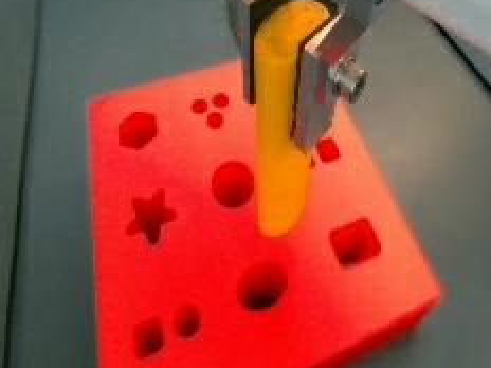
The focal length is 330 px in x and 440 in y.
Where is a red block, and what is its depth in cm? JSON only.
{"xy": [208, 320], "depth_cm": 21.8}
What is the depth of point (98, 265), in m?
0.23
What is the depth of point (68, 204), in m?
0.31
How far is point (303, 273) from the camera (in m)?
0.24
